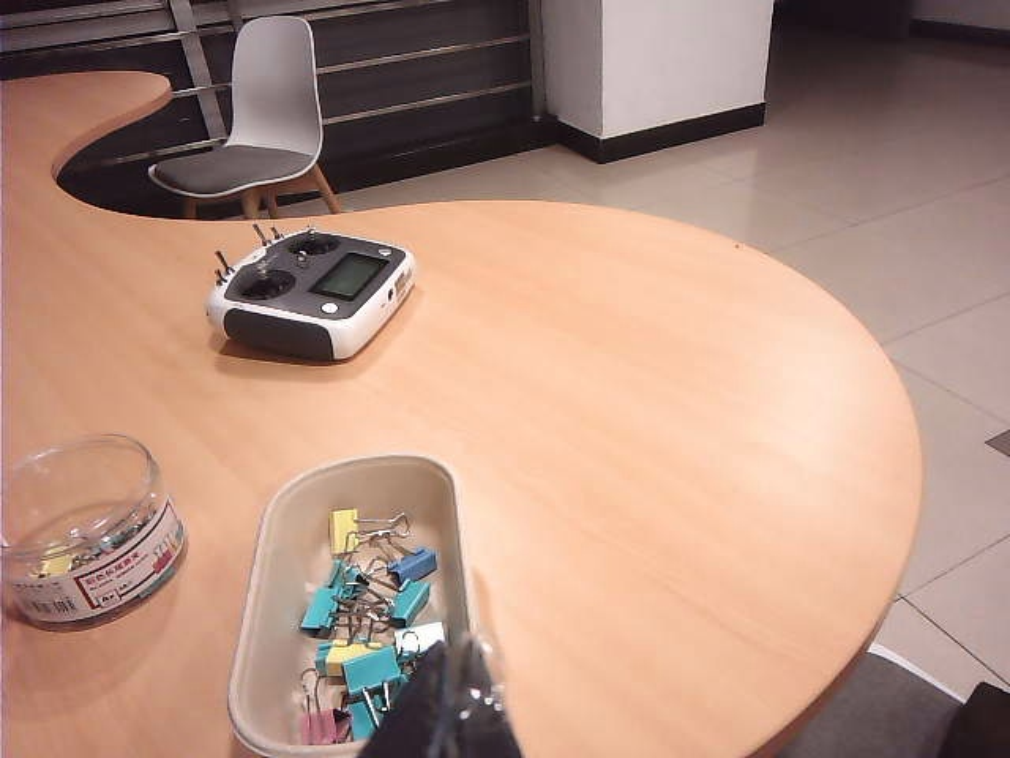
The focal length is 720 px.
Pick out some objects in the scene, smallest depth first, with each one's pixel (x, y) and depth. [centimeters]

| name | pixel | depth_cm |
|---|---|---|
| colorful binder clip | [317, 727] | 34.9 |
| colorful binder clip | [60, 564] | 39.7 |
| colorful binder clip | [321, 611] | 39.7 |
| colorful binder clip | [414, 594] | 40.6 |
| beige plastic tray | [292, 555] | 41.9 |
| clear glass jar | [92, 526] | 41.9 |
| colorful binder clip | [422, 562] | 42.3 |
| colorful binder clip | [343, 523] | 44.1 |
| white remote controller | [311, 292] | 64.6 |
| white chair | [273, 146] | 222.9 |

